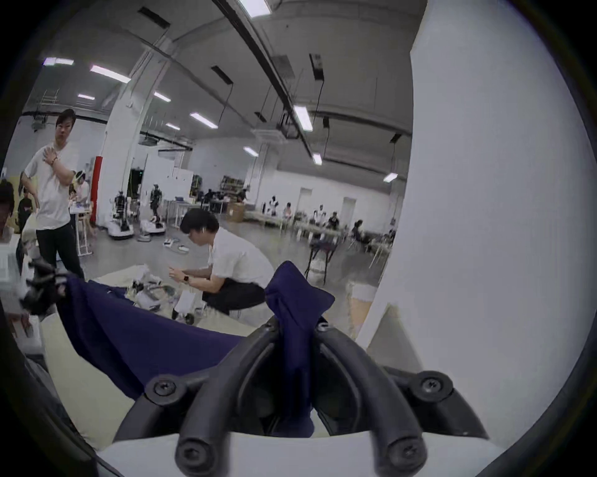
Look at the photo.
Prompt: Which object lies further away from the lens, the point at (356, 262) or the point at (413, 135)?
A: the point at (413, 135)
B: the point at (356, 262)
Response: B

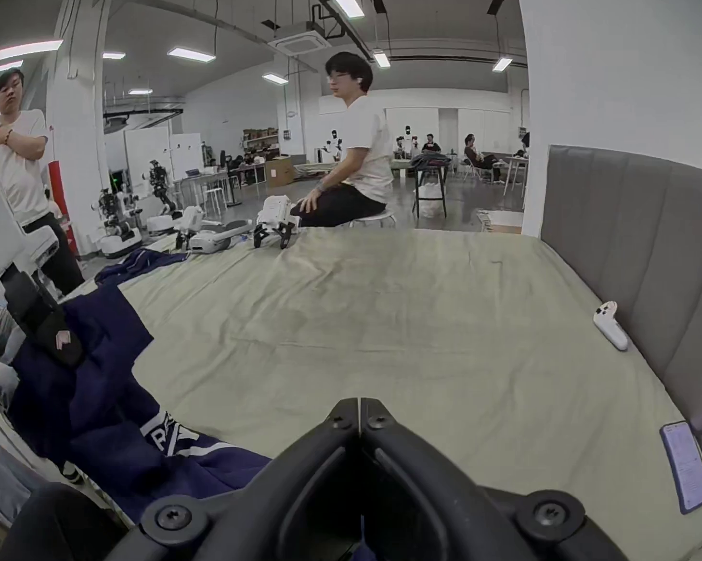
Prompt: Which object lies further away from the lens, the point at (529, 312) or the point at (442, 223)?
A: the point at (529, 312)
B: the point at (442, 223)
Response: B

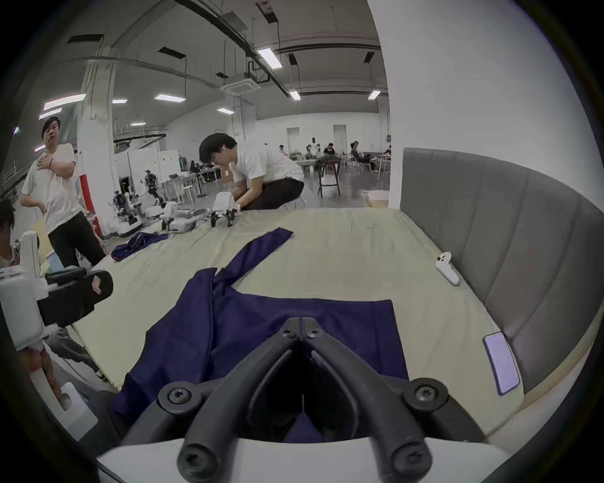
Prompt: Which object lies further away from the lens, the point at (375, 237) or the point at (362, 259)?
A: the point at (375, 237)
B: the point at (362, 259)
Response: A

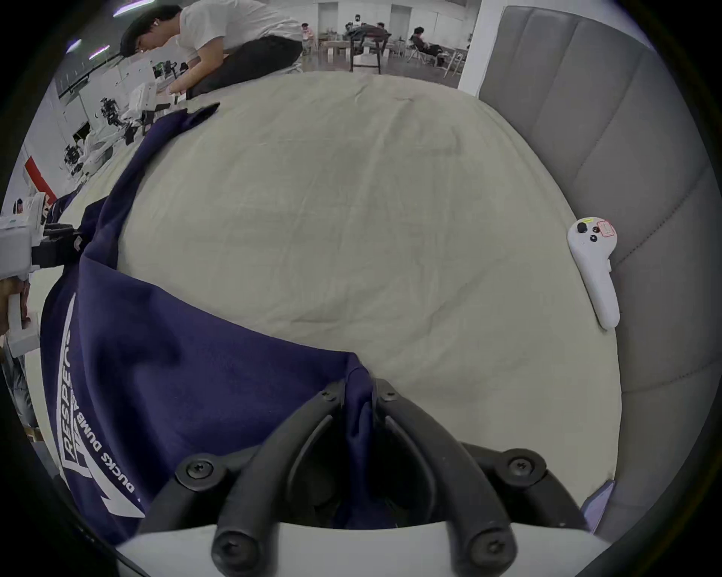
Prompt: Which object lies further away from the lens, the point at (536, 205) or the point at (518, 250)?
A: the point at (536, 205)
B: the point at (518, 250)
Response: A

